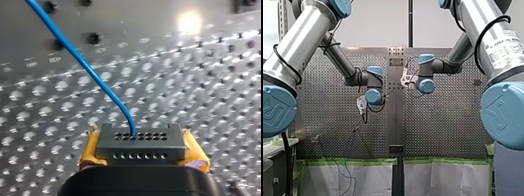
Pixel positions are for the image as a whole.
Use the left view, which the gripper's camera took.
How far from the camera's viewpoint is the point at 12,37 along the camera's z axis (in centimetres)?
20.8

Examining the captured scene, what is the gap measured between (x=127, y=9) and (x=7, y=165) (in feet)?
0.602

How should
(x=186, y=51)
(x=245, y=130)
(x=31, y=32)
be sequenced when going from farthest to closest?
1. (x=245, y=130)
2. (x=186, y=51)
3. (x=31, y=32)

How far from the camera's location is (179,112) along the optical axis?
24.6cm

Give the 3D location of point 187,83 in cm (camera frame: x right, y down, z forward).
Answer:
(5.5, -1.4, 23.8)

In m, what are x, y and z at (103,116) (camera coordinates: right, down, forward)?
(-0.026, 0.018, 0.237)

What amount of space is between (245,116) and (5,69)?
0.775ft

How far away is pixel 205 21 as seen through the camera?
224 mm

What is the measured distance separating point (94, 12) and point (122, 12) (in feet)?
0.079

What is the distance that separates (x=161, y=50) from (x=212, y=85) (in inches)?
2.48

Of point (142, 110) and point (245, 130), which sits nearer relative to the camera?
point (142, 110)

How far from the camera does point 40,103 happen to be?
0.226m

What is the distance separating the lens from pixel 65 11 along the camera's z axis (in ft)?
0.681

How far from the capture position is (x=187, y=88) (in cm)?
24.0

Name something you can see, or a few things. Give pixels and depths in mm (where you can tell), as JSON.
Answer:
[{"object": "counter", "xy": [227, 81], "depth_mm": 243}, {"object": "blue cable", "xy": [85, 64]}]

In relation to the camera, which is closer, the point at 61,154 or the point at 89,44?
the point at 89,44

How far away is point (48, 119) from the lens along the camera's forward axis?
0.231m

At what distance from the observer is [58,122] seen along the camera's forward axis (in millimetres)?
233
